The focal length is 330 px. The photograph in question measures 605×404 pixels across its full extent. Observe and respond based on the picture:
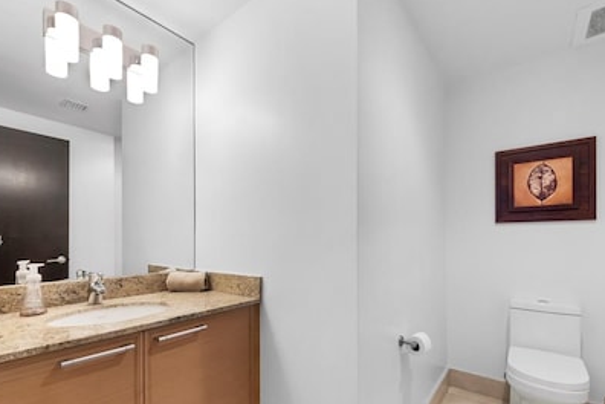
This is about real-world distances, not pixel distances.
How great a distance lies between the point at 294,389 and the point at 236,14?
1.86 m

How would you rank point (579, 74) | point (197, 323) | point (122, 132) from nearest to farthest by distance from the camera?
point (197, 323) → point (122, 132) → point (579, 74)

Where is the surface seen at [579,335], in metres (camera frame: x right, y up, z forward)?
(1.66, -0.82, 1.89)

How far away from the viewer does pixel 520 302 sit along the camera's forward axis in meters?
2.08

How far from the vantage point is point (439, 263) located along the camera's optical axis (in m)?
2.30

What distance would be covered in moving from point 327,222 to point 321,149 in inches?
11.9

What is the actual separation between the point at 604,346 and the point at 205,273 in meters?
2.38

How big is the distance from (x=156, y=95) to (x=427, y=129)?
1622 mm

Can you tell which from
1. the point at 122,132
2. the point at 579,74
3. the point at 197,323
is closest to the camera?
the point at 197,323

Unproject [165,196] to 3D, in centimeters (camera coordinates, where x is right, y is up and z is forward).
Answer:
(-77, 1, 184)

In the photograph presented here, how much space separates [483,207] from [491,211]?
0.06 m

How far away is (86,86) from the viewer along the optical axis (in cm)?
159

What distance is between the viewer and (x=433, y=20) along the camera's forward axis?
1.97 metres

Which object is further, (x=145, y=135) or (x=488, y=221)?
(x=488, y=221)

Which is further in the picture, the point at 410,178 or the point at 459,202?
the point at 459,202

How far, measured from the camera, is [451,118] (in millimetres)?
2578

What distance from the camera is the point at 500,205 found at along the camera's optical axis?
7.52ft

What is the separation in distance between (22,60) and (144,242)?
3.02ft

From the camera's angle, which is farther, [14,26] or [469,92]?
[469,92]

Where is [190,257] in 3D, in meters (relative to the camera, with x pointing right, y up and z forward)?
(-0.65, -0.34, 1.83)

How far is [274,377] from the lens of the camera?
1.43m

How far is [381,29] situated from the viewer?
61.1 inches

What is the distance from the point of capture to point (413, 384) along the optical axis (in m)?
1.68
